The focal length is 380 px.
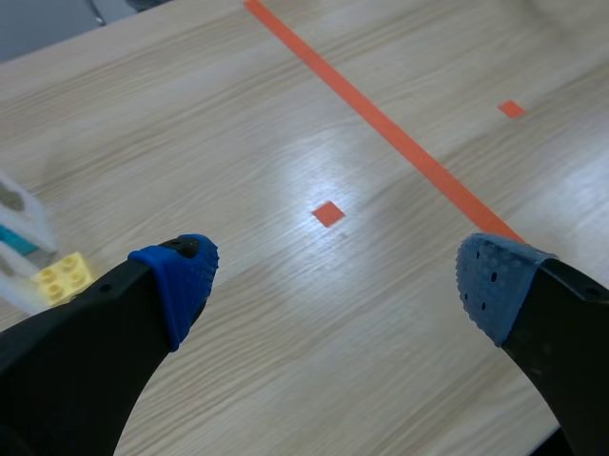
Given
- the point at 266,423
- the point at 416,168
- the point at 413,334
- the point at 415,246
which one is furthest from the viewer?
the point at 416,168

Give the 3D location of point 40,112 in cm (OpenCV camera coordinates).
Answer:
(-28.3, -13.0, 39.2)

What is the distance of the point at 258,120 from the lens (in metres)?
0.371

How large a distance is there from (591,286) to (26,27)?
3.326ft

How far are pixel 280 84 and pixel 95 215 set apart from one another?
0.223 meters

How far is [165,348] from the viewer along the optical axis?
0.100 metres

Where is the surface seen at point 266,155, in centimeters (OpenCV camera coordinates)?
(-3.8, -7.5, 35.0)

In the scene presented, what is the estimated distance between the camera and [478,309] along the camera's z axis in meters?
0.110

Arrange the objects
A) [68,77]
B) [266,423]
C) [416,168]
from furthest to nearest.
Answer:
[68,77] > [416,168] > [266,423]

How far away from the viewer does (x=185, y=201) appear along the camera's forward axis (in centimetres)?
33.0

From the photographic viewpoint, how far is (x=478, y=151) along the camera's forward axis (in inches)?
13.42

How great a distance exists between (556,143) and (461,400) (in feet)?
0.823

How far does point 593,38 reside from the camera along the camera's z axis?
0.405m

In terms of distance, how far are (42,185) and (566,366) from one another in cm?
41.1

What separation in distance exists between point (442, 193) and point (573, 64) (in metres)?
0.228

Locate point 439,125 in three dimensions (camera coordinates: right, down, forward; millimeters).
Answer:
(126, -105, 358)

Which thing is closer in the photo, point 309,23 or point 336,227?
point 336,227

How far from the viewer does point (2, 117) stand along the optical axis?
0.391 meters

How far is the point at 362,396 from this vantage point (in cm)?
25.1

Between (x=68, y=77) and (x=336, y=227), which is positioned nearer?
(x=336, y=227)

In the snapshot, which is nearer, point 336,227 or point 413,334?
point 413,334

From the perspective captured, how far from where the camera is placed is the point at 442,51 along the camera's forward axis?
0.407 metres

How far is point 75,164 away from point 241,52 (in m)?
0.213
